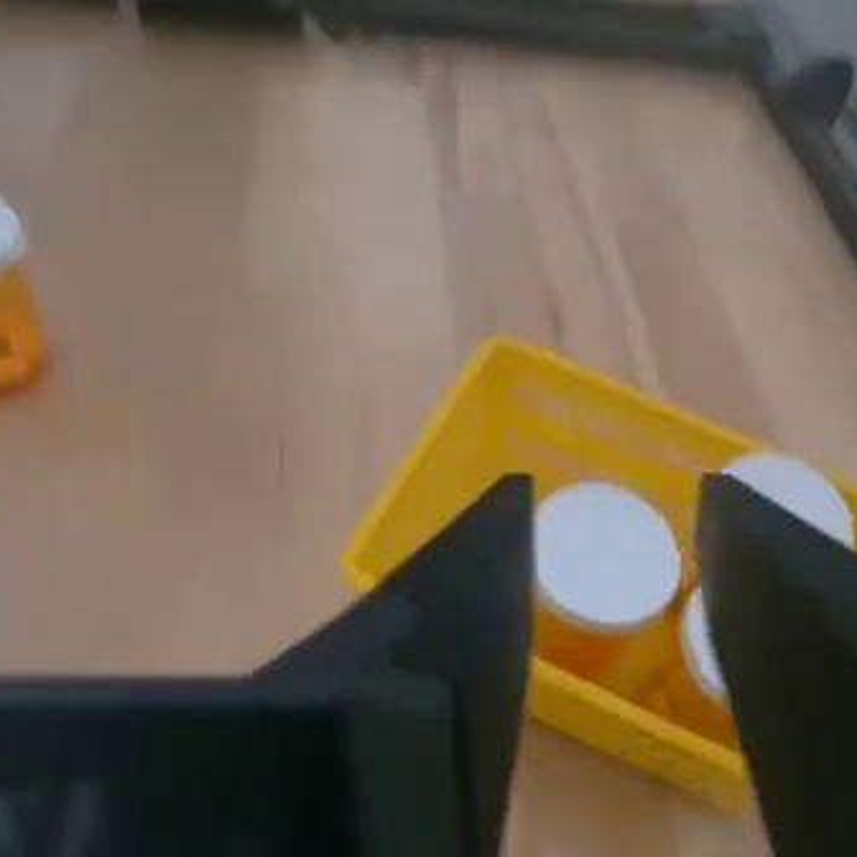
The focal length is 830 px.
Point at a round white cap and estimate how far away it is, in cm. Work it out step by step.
Pixel: (779, 475)
Endpoints: (747, 457), (853, 522)
Span in the image = √((853 - 747)² + (522 - 457)²) = 124 px
Actual span ≈ 3.9 cm
Depth = focal length × actual span / span in the image = 830 × 3.9 / 124 = 26.1 cm
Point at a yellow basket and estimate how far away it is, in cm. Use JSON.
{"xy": [534, 414], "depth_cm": 30.7}
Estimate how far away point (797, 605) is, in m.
0.076
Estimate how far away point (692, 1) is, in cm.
63.9
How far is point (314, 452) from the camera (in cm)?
32.1
